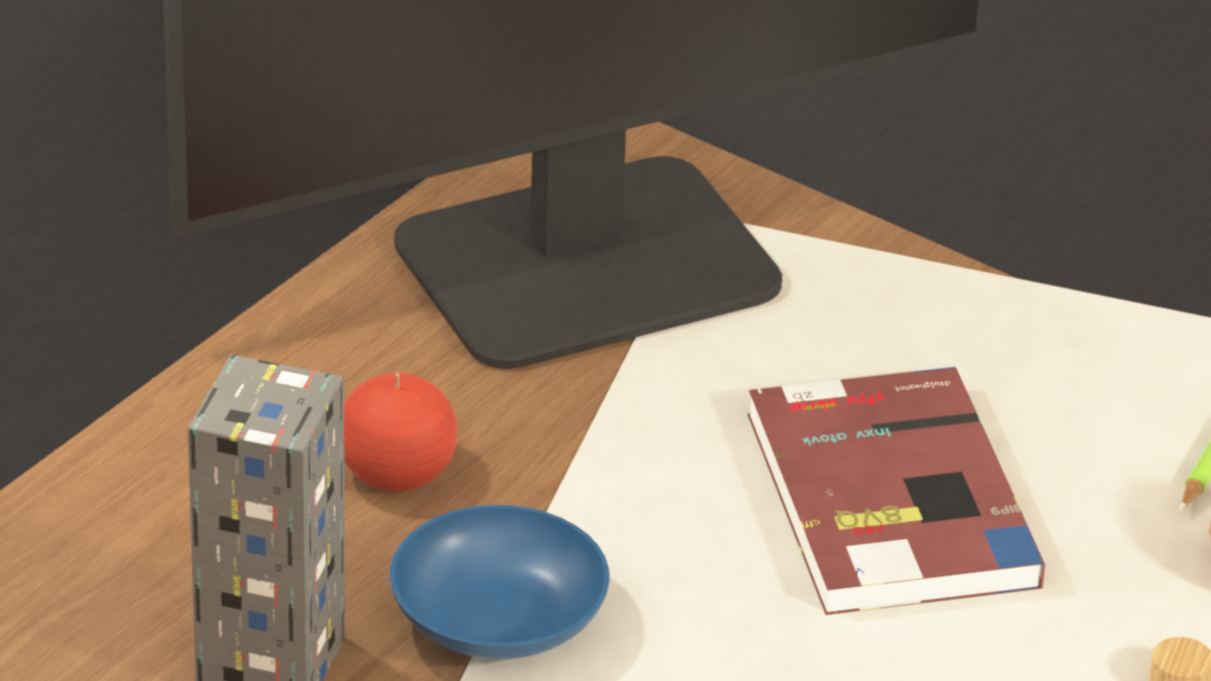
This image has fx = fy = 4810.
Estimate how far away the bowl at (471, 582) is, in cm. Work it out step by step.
True span ≈ 12.9 cm
Edges: (391, 582), (608, 582)
Span in the image = 608 − 391 = 217 px
Distance = focal length × true span / span in the image = 4810 × 12.9 / 217 = 285.9 cm
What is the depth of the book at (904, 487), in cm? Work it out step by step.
True span ≈ 13.9 cm
Edges: (781, 503), (1004, 475)
Span in the image = √((1004 − 781)² + (503 − 475)²) = 225 px
Distance = focal length × true span / span in the image = 4810 × 13.9 / 225 = 297.2 cm
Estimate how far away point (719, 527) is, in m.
2.939
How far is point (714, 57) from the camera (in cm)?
309.0
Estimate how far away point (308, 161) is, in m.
2.994
